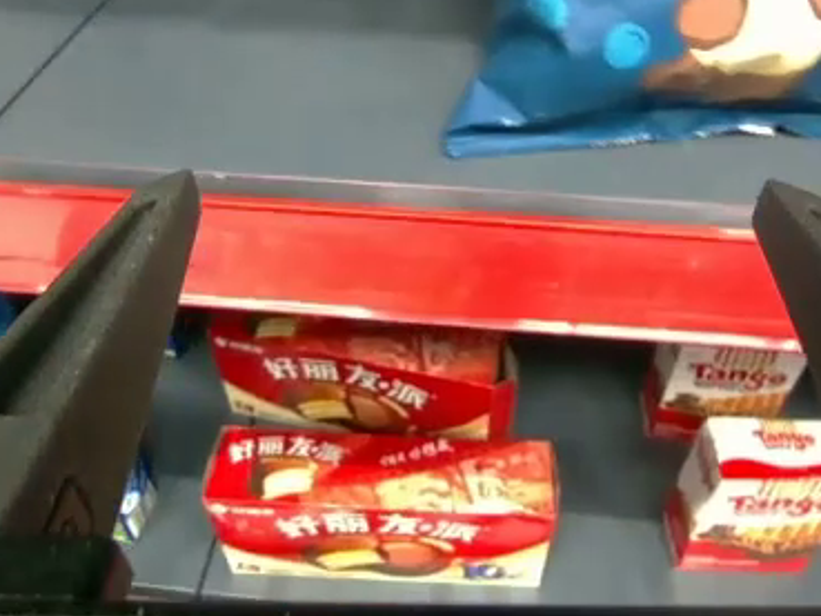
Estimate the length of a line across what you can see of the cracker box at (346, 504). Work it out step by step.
True size ≈ 24.0 cm
Edge pixels: (205, 498), (554, 515)
Size in pixels = √((554 - 205)² + (515 - 498)²) = 349 px
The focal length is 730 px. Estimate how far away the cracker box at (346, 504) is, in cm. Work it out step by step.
Depth = focal length · true size / size in pixels = 730 · 24.0 / 349 = 50.2 cm
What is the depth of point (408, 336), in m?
0.575
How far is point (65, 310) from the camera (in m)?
0.090
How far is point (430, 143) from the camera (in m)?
0.276
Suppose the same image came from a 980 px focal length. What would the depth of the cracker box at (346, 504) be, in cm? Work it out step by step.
Depth = focal length · true size / size in pixels = 980 · 24.0 / 349 = 67.4 cm
